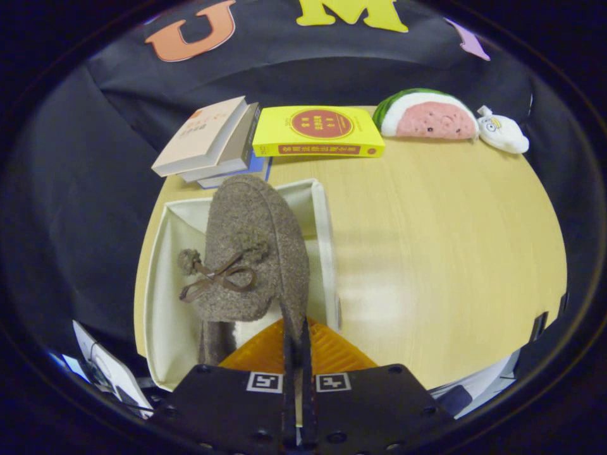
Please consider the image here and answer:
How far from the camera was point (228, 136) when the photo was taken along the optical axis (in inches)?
14.73

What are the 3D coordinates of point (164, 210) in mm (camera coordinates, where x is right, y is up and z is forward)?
(-177, 25, 216)

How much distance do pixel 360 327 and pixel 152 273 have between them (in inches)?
11.03

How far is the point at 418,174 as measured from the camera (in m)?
0.358

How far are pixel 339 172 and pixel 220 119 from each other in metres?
0.308

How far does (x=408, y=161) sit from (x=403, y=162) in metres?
0.015

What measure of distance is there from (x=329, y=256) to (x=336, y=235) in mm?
172

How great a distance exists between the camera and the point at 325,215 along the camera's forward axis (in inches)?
6.56

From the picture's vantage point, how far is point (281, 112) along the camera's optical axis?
0.408 metres

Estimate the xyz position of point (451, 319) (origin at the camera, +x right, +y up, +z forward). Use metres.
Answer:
(0.225, -0.159, 0.215)

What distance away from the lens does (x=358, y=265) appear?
0.292 meters

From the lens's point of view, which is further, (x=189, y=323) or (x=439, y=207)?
(x=439, y=207)

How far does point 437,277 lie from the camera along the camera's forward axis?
255mm

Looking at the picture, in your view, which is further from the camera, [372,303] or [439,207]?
[439,207]

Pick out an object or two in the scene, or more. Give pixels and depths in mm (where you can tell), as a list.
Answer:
- table (437,253): 275 mm
- open white box (162,278): 194 mm
- yellow book (317,131): 368 mm
- small white toy (502,133)
- brown woolly shoe (254,246)
- watermelon toy (425,115): 326 mm

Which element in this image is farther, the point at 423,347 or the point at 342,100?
the point at 342,100

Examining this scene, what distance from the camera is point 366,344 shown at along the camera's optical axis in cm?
22.9

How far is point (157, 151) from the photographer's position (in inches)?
28.09
